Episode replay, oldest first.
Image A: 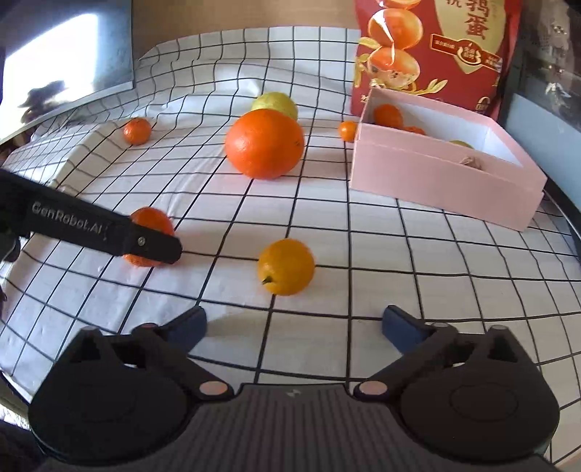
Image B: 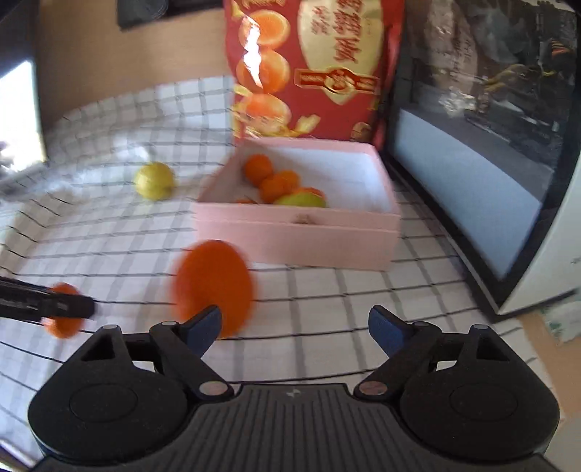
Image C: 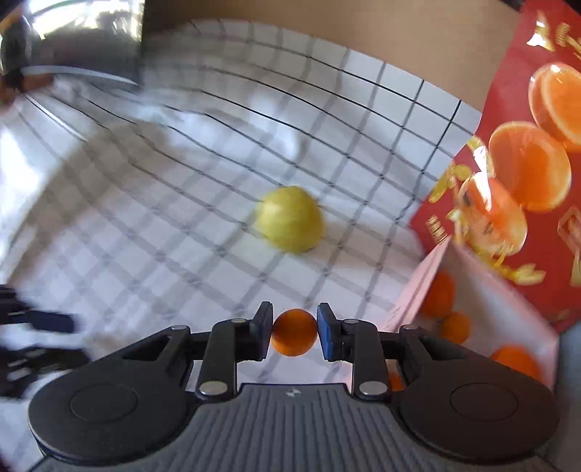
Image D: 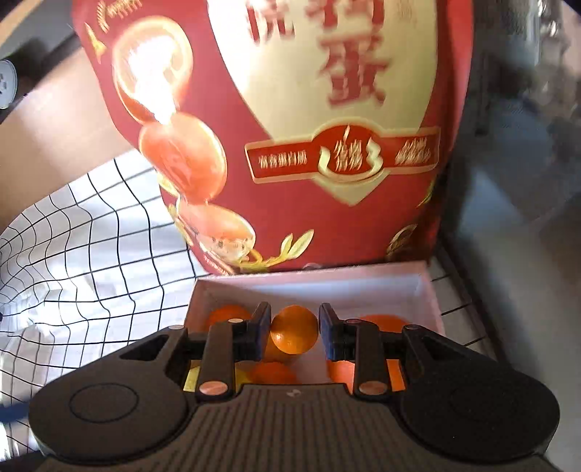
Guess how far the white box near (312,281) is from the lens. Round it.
The estimated depth of the white box near (312,281) from the camera is 21 centimetres.
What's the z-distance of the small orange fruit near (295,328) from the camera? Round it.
The camera is separated from the small orange fruit near (295,328) by 14 centimetres.
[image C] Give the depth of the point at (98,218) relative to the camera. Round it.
The picture puts the point at (98,218) at a depth of 26 centimetres.
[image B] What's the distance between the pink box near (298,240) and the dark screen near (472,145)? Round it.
The segment joining the pink box near (298,240) and the dark screen near (472,145) has a length of 22 centimetres.
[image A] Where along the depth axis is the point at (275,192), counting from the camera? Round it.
Along the camera's viewing axis, the point at (275,192) is 25 centimetres out.
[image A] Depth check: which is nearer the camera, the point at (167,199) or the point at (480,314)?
Looking at the point at (167,199) and the point at (480,314), the camera sits closer to the point at (480,314).
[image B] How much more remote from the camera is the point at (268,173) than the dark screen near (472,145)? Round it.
The additional distance from the camera to the point at (268,173), beyond the dark screen near (472,145), is 14 centimetres.
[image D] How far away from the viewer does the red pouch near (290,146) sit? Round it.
As far as I can tell, the red pouch near (290,146) is 15 centimetres from the camera.
